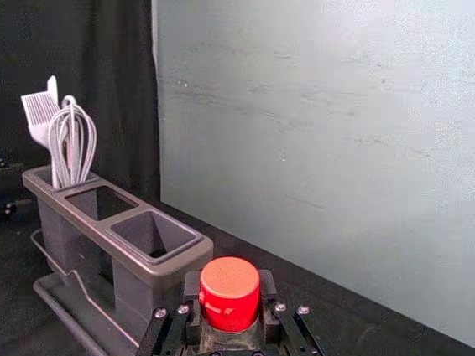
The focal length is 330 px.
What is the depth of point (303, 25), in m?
0.688
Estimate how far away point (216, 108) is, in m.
0.883
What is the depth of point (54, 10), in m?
0.801
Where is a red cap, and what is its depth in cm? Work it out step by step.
Location: (235, 309)
Opposite edges: (229, 257), (229, 331)
Span in pixels = 331 - 257 = 74 px
Physical span ≈ 2.9 cm
Depth = focal length × physical span / span in pixels = 330 × 2.9 / 74 = 12.9 cm
